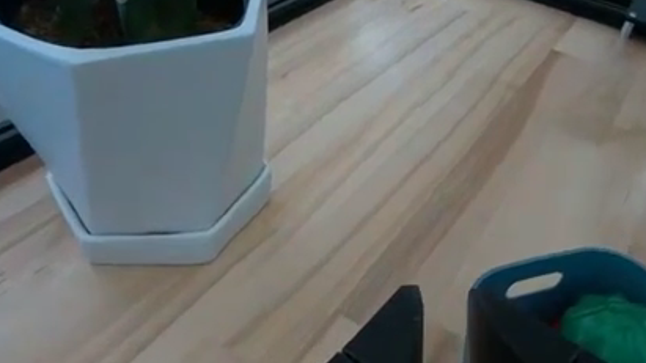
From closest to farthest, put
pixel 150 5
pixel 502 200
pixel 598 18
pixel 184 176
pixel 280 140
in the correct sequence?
pixel 150 5
pixel 184 176
pixel 502 200
pixel 280 140
pixel 598 18

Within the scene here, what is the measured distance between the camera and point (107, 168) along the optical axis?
10.22 inches

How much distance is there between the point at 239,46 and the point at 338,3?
0.396m

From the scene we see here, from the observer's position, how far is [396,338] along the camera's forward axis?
7.7 cm

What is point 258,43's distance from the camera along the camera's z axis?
26.0 centimetres

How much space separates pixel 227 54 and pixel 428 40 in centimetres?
35.5

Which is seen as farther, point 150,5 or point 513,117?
point 513,117

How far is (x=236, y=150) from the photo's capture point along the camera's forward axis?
11.21 inches

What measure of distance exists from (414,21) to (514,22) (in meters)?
0.124

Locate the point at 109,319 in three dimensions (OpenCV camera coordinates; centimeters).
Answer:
(-11.2, 7.4, 28.3)

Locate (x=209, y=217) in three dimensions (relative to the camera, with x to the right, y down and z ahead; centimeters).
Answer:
(-6.3, 2.1, 30.1)

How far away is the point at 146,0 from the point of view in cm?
24.6

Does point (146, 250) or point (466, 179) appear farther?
point (466, 179)

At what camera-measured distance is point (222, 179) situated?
0.289 metres

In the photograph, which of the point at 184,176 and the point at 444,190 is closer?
the point at 184,176

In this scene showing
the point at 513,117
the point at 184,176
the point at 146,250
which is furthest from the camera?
the point at 513,117

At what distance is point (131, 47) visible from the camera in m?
0.221

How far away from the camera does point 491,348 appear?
8.1 centimetres

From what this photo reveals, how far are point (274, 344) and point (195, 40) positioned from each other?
0.504 ft

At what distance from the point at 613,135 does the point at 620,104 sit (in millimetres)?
62

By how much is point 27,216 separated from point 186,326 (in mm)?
136

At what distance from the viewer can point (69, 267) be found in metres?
0.311

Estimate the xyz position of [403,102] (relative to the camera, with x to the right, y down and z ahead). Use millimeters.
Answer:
(72, -69, 450)
